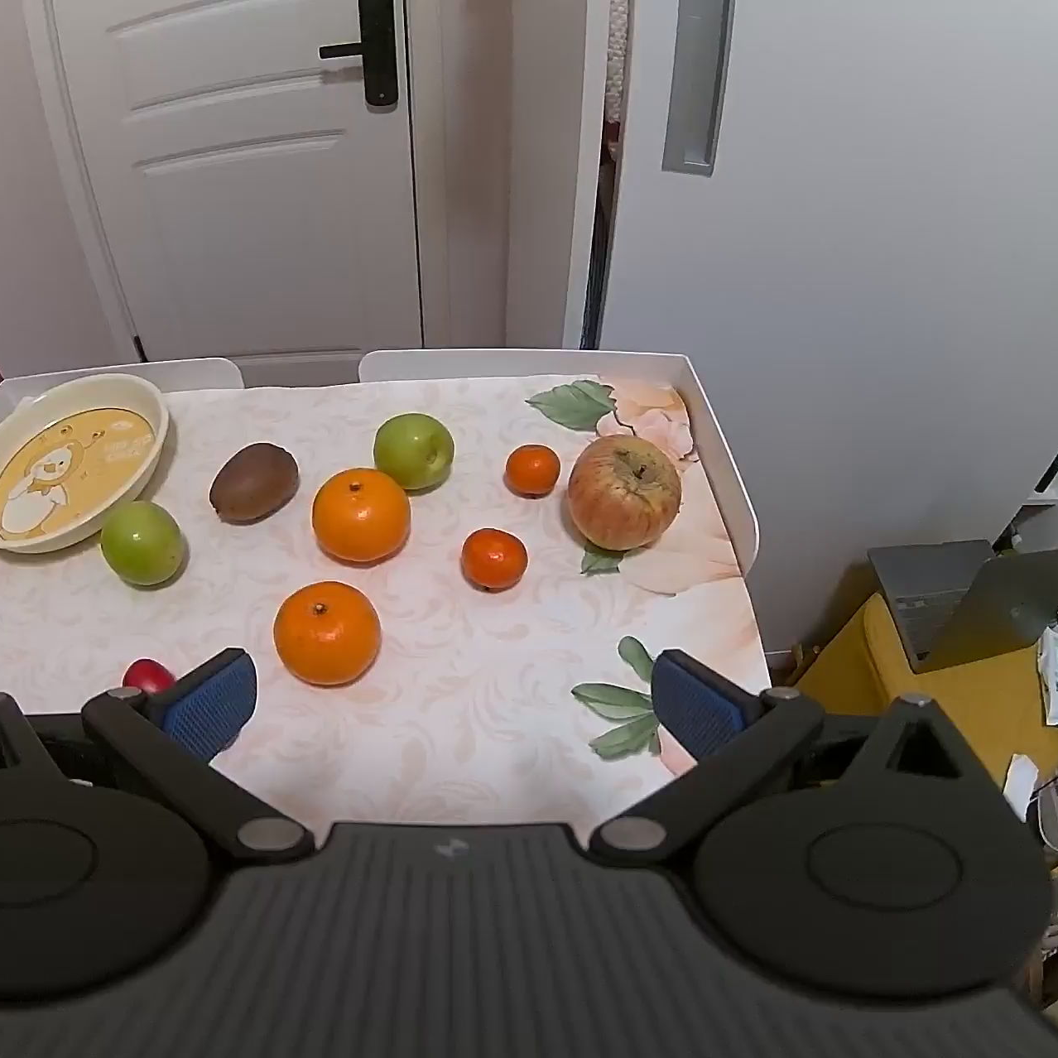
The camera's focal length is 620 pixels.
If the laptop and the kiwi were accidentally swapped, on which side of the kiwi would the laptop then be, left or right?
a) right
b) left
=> b
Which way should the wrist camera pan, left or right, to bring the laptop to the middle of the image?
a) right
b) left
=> a
